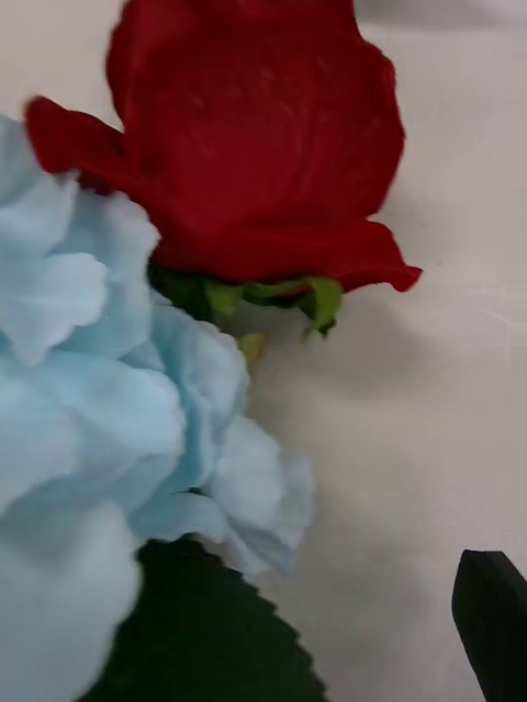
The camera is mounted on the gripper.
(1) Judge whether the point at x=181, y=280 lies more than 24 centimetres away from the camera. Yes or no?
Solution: No
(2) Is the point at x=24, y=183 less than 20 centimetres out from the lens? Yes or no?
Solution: Yes
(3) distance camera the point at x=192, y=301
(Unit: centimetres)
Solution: About 10.4 centimetres
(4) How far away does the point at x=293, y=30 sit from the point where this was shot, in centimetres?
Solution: About 7.9 centimetres
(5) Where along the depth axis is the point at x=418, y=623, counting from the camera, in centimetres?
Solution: About 11.4 centimetres
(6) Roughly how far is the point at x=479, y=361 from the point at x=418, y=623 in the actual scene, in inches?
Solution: About 2.9 inches
